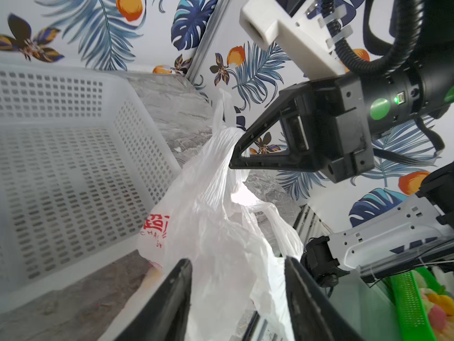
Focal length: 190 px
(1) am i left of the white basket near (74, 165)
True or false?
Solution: False.
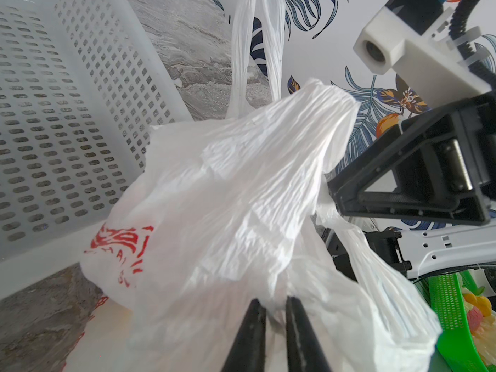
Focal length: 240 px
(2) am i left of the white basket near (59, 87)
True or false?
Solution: False.
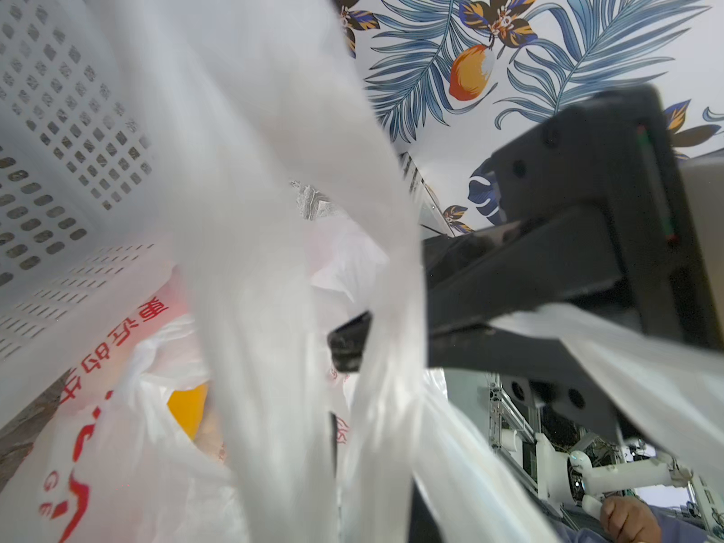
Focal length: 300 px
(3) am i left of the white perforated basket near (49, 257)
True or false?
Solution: False.
